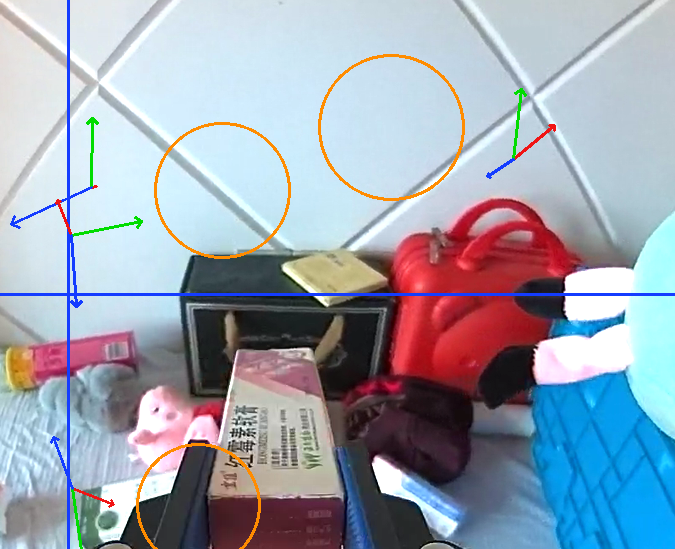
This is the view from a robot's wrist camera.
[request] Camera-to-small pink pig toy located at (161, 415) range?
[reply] 0.61 meters.
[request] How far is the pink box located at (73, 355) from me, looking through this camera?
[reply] 0.70 meters.
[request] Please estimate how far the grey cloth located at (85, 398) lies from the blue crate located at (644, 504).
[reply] 0.67 meters.
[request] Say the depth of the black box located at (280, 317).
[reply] 0.67 meters.
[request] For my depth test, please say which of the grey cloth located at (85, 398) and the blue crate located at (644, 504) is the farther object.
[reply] The grey cloth.
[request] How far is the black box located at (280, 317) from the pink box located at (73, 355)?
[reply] 0.33 meters.
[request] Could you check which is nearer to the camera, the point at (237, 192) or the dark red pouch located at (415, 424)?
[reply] The dark red pouch located at (415, 424).
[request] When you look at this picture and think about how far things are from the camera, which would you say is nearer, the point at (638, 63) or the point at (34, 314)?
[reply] The point at (638, 63).
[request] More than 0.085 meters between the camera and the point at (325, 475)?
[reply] Yes.
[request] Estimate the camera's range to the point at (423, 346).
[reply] 0.69 meters.
